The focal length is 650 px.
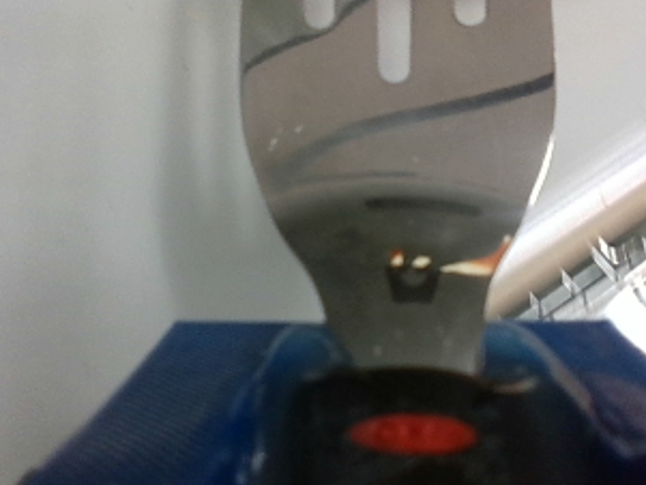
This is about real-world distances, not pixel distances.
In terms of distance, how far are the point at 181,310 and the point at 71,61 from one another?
7.3cm

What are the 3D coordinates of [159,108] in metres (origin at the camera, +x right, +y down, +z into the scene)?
(-0.043, -0.035, 0.173)

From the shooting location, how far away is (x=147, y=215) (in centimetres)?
16.5

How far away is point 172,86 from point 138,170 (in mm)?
25

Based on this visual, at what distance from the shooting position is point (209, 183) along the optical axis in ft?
0.550

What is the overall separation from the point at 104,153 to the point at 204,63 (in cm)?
3.6

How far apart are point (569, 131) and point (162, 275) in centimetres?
11.1

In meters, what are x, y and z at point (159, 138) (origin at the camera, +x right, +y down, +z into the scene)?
(-0.042, -0.027, 0.171)

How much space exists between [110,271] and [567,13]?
14.1 cm

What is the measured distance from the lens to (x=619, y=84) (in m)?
0.178

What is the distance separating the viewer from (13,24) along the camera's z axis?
0.176 meters

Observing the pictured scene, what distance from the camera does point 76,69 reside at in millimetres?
175

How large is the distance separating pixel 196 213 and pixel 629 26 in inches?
5.12

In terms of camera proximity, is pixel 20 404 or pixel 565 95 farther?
pixel 565 95

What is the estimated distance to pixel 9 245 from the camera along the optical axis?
161mm

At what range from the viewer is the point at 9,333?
157 mm

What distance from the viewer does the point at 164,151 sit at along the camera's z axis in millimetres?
170

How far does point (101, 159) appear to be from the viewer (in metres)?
0.168

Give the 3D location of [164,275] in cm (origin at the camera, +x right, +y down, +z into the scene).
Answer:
(-3.8, 0.8, 16.0)
